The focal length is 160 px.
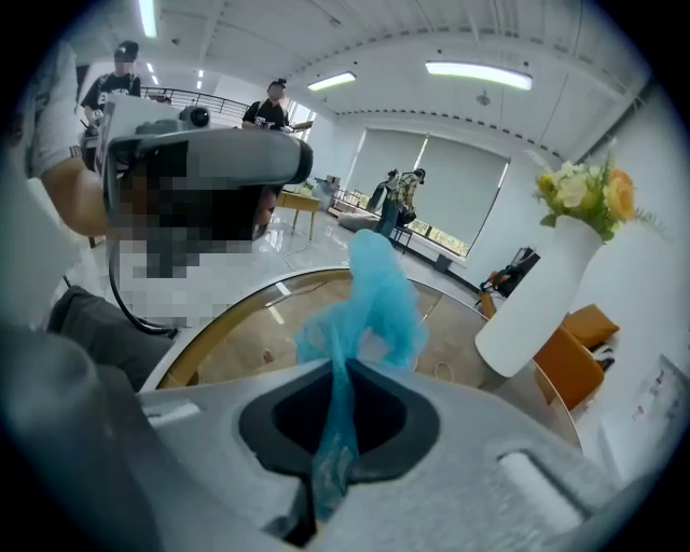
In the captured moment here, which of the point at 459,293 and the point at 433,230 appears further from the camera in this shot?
the point at 433,230

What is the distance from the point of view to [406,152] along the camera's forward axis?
3.067 meters

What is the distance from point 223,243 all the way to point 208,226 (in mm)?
20

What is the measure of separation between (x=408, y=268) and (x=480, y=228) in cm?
177.5

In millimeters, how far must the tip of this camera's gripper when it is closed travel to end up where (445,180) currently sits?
3919

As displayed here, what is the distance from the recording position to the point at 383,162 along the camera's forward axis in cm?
346.0

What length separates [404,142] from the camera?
3.027 meters

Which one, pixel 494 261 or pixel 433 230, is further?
pixel 433 230

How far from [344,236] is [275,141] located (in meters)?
2.666

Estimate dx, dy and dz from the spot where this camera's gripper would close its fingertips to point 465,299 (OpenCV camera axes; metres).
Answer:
(1.890, 0.313, 2.133)

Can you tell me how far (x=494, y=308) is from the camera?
1022 mm

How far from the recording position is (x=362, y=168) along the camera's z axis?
12.509 feet

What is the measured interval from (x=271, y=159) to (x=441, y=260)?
350.5cm

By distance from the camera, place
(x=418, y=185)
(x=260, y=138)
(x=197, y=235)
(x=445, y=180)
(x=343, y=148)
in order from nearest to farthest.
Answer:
(x=260, y=138), (x=197, y=235), (x=445, y=180), (x=418, y=185), (x=343, y=148)

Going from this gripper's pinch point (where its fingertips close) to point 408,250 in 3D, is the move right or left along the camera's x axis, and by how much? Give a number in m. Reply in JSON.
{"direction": "right", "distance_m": 1.387}

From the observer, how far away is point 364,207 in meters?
4.026

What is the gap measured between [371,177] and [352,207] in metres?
0.928

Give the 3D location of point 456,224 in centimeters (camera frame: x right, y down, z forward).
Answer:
(221.9, -104.0, 284.1)

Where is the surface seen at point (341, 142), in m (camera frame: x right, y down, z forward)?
(-0.154, -3.790, 3.856)

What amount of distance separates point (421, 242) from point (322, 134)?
14.470ft

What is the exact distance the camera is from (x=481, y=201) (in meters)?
2.423

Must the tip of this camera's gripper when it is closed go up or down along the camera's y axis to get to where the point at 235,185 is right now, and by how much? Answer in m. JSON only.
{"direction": "up", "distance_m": 0.101}

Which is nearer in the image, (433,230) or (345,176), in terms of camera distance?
(433,230)

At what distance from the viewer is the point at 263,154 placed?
0.214ft

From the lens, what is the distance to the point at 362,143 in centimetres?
364.6

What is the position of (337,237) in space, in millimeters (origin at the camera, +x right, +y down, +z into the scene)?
(-134, -594, 2463)

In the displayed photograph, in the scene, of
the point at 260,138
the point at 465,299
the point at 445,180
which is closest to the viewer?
the point at 260,138
